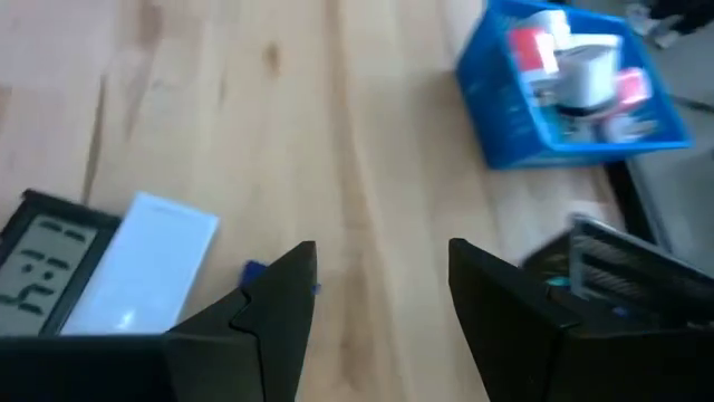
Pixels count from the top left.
Moving sideways at a steady speed, the grey display at (41, 275) would exit the picture quickest by heading which way, right or left?

left

To put the grey display at (41, 275) at the image centre by turning the camera, should the camera turn left or right?

left

Which sideways direction, right or left, would bring the gripper nearer to the pale white rectangle at (147, 265) as the camera sees it?

left

Assuming grippers parked at each side edge of the image and the closer one picks things up, will the right gripper pick up the pale white rectangle at (147, 265)?

no

